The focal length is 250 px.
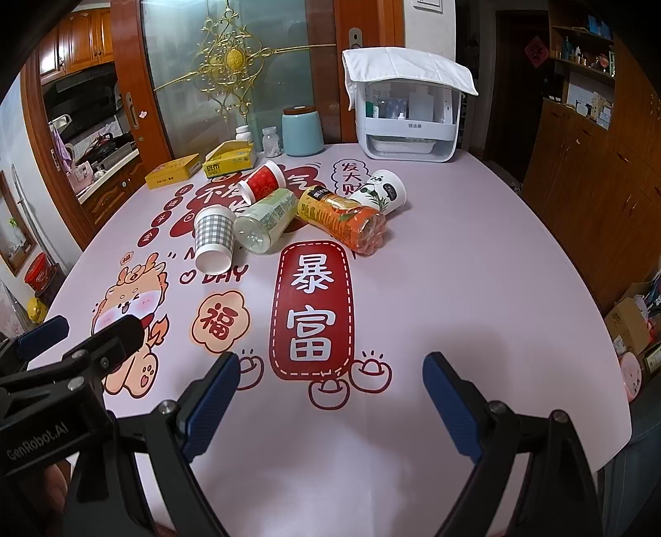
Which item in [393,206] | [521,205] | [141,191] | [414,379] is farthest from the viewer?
[141,191]

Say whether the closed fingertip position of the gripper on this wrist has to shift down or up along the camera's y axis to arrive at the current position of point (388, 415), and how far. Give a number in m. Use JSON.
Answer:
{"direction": "down", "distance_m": 0.086}

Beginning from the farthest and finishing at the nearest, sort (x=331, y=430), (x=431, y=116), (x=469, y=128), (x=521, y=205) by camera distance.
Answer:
1. (x=469, y=128)
2. (x=431, y=116)
3. (x=521, y=205)
4. (x=331, y=430)

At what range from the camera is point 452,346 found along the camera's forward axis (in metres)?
0.251

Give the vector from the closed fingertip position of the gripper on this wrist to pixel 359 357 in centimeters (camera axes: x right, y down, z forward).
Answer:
(2.7, 3.9, 12.3)

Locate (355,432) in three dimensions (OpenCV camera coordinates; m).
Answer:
(0.022, 0.135, 0.202)

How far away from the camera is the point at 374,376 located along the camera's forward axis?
0.780 feet

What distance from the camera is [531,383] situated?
0.678ft

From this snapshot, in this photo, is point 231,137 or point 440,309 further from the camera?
point 231,137

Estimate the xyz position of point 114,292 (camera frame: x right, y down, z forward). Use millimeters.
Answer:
(-397, 15, 335)

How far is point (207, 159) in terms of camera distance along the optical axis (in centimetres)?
55.8

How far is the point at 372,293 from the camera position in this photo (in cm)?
30.6

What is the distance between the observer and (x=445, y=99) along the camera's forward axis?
0.438 meters

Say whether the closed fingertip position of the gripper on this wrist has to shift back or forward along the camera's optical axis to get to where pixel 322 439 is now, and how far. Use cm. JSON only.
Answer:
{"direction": "forward", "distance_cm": 7.0}

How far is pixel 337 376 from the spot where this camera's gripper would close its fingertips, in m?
0.124

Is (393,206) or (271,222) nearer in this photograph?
(271,222)

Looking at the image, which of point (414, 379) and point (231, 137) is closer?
point (414, 379)

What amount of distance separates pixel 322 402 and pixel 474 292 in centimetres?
23.5

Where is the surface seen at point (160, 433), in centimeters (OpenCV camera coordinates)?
(-5.4, 4.7, 5.6)

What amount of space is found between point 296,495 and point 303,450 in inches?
1.81

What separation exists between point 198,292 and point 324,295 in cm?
18.0

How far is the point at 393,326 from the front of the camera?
0.902 feet

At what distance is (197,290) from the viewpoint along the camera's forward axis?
327 millimetres

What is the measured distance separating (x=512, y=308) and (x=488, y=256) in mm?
100

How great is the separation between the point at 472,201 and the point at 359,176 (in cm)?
25.3

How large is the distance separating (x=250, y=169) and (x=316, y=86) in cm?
33.3

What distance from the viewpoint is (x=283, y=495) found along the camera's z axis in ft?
0.535
